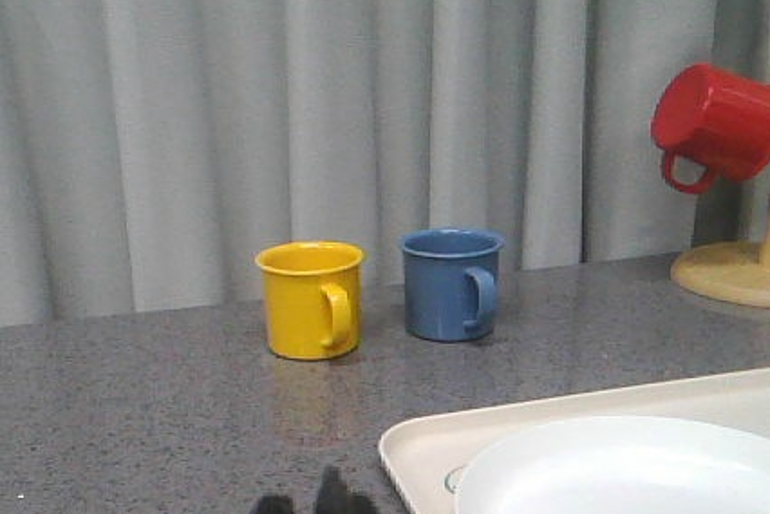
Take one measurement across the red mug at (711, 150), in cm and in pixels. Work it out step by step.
Real span ~ 9.0 cm
Edge pixels: (699, 193), (734, 75)
Apparent span = sqrt((734 - 699)**2 + (193 - 75)**2) = 123 px
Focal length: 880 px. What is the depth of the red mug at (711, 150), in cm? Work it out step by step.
Depth = focal length * real span / apparent span = 880 * 9.0 / 123 = 64.4 cm
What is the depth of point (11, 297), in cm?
72.2
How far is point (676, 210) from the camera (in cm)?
82.5
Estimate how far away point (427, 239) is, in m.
0.693
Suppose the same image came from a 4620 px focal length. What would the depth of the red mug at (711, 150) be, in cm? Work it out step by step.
Depth = focal length * real span / apparent span = 4620 * 9.0 / 123 = 338.0 cm
